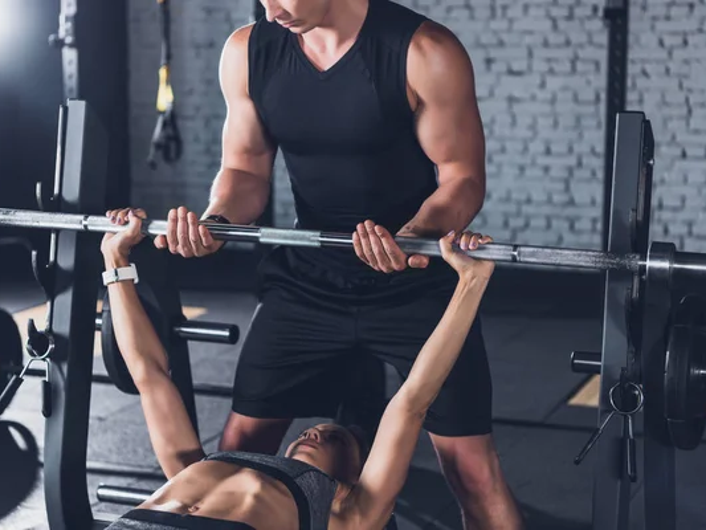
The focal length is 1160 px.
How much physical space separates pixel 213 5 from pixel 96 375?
2989 millimetres

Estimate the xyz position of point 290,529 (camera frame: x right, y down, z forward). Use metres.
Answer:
(-0.09, 0.40, 1.76)

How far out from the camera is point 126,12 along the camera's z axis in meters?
6.48

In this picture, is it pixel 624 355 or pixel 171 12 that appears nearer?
pixel 624 355

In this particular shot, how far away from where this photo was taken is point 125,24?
21.3 ft

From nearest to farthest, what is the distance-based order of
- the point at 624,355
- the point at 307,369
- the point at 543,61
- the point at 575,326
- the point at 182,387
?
the point at 624,355 → the point at 307,369 → the point at 182,387 → the point at 575,326 → the point at 543,61

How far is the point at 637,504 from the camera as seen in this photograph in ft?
9.11

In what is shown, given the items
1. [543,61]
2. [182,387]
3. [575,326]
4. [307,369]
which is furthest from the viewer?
[543,61]

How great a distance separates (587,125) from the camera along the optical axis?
579 centimetres

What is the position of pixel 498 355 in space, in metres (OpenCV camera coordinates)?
(0.55, 0.34, 4.40)

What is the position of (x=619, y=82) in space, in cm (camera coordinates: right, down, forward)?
(125, -85, 544)

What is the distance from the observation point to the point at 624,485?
187cm

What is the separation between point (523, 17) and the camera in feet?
19.0

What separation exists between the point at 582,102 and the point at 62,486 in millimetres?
4072

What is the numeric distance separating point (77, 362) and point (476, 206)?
846 mm

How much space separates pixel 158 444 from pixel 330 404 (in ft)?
1.23

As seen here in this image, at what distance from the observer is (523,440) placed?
11.0 feet

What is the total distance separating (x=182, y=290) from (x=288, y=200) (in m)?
0.96

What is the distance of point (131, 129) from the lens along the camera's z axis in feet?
21.6

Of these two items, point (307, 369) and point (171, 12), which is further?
point (171, 12)

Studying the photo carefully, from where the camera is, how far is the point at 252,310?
204 inches

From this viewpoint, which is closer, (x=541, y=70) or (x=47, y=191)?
(x=47, y=191)

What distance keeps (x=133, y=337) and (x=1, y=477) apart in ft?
3.99
